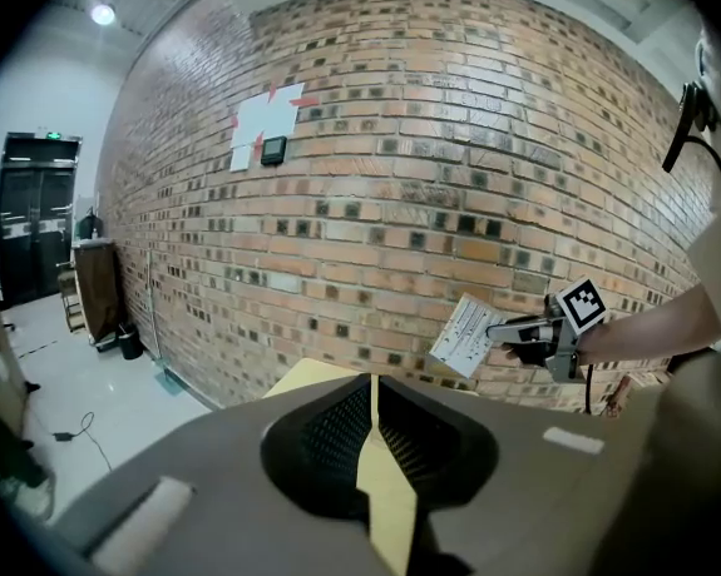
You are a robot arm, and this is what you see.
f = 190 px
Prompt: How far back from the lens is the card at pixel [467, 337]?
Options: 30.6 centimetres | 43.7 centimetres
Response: 30.6 centimetres

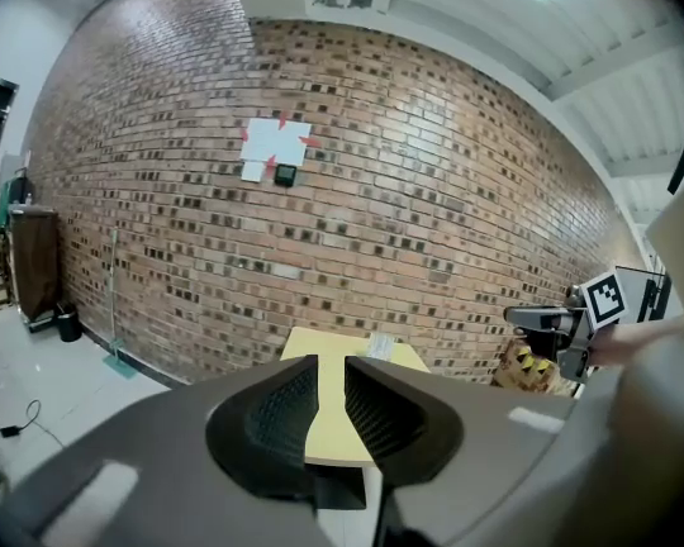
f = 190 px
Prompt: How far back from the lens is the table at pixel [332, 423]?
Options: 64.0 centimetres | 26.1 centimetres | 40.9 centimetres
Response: 40.9 centimetres

